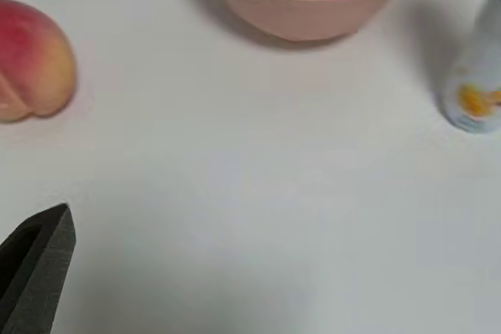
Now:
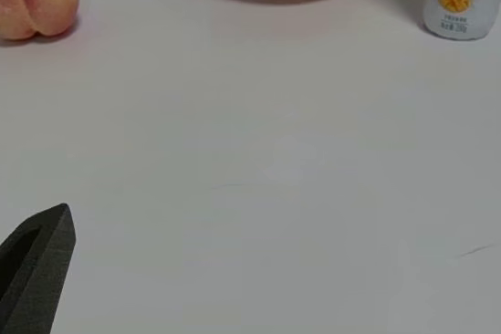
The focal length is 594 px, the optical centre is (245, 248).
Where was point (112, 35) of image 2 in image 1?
[113, 105]
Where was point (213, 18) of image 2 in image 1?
[219, 77]
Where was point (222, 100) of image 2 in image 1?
[226, 232]
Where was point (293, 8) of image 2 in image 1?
[305, 59]
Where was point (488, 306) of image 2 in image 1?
out of view
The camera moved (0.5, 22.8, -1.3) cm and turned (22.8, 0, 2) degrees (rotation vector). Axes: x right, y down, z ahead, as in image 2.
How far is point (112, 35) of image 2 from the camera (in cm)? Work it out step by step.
Same point in image 1: (113, 105)
Lens distortion: small
Without the rotation = (113, 105) rotated by (-22.8, 0, -2) degrees = (114, 349)
Disparity in y = 349 - 35 = 314 px
Pixels from centre = 349 - 248 = 101 px
Depth = (focal length * move down - pixels from centre * move ahead) / disparity = (594 * 22.8 - 101 * (-1.3)) / 314 = (13543.2 - (-131.3)) / 314 = 13674.5 / 314 = 43.5 cm
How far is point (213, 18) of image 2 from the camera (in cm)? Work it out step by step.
Same point in image 1: (219, 77)
Lens distortion: small
Without the rotation = (219, 77) rotated by (-22.8, 0, -2) degrees = (218, 319)
Disparity in y = 319 - 18 = 301 px
Pixels from centre = 319 - 248 = 71 px
Depth = (focal length * move down - pixels from centre * move ahead) / disparity = (594 * 22.8 - 71 * (-1.3)) / 301 = (13543.2 - (-92.3)) / 301 = 13635.5 / 301 = 45.3 cm
